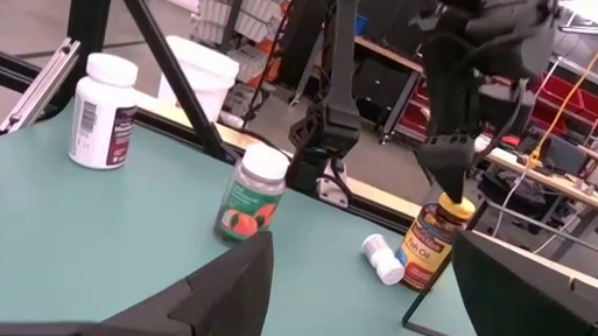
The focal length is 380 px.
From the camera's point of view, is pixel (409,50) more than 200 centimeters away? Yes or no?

yes

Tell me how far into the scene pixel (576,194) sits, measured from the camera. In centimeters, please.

~226.1 centimeters

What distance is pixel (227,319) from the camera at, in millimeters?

~71 millimeters

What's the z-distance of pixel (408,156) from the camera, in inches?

~166.8 inches

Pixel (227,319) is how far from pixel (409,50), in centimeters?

~454.6 centimeters

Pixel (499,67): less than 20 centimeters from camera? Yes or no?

no

